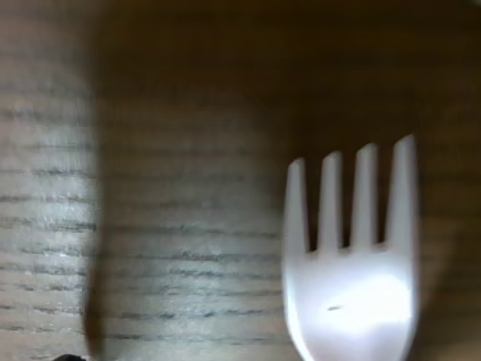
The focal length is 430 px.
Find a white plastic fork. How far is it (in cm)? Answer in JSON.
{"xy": [348, 286], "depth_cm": 8.5}
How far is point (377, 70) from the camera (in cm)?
6.7
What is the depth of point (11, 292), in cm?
9.3
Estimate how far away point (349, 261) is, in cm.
8.3
